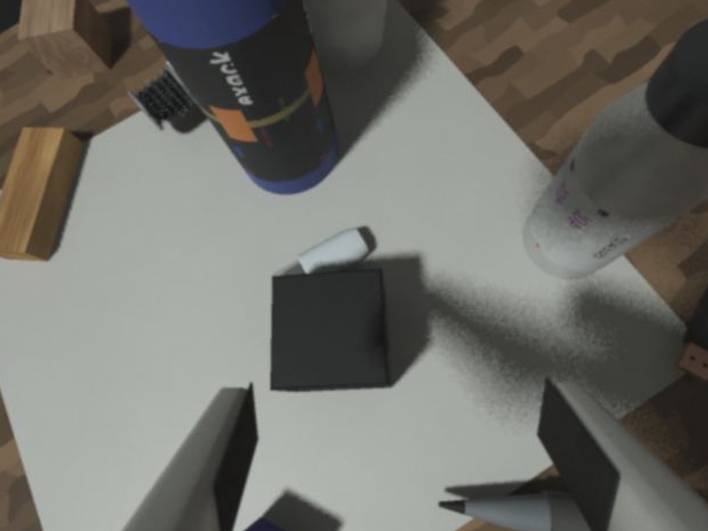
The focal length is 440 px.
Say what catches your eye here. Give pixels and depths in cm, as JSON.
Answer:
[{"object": "bottle", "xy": [637, 162], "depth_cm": 12.6}, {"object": "plug", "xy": [329, 255], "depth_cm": 21.3}, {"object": "marker", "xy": [530, 514], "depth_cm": 17.0}, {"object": "USB stick", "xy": [705, 336], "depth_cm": 18.8}, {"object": "block", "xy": [330, 332], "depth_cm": 17.0}]

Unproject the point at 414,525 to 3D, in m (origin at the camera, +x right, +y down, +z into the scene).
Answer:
(0.026, 0.111, 0.188)

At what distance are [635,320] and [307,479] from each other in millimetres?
166

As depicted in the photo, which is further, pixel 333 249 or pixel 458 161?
pixel 458 161

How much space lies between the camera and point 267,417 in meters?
0.21

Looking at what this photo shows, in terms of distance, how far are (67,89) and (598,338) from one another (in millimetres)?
338

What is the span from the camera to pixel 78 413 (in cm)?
21.7

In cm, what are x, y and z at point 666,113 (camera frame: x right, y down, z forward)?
(8.0, -3.9, 11.1)

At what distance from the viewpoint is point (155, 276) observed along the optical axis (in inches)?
9.23

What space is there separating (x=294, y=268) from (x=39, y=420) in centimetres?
14.7

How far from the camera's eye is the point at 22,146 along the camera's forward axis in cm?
24.9

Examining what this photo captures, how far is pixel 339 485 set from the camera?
0.20 meters

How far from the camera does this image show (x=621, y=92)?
0.24 meters

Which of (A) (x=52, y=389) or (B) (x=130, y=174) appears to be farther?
(B) (x=130, y=174)

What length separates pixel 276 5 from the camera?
139mm

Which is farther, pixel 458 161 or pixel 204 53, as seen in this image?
pixel 458 161

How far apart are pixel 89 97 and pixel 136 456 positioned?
0.711 feet

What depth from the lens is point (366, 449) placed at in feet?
0.65
